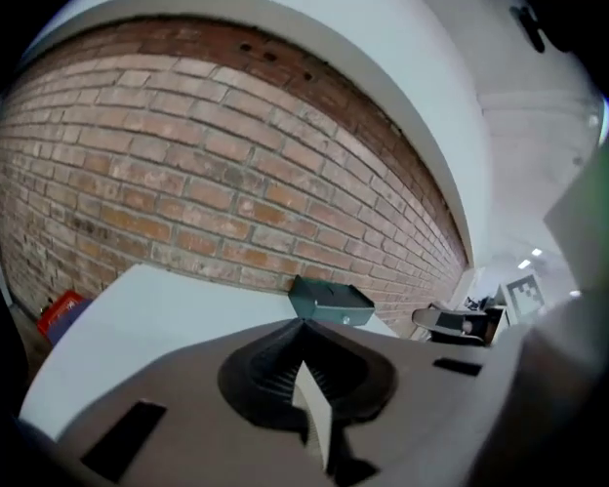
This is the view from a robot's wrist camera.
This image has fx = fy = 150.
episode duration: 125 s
Depth of the green box at (329, 301) from the viewer (millimeters)?
Answer: roughly 373 millimetres
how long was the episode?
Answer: The episode lasted 125 s.
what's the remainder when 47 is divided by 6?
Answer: The remainder is 5.
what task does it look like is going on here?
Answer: Unclear, maybe approaching a dark green box
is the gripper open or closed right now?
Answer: I can't tell for sure, because the jaws aren't clearly visible in this view.
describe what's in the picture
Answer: A fisheye wrist-camera view shows a dark green box on a white surface in front of a brick wall, with part of the gripper in the foreground and a bright room off to the right.
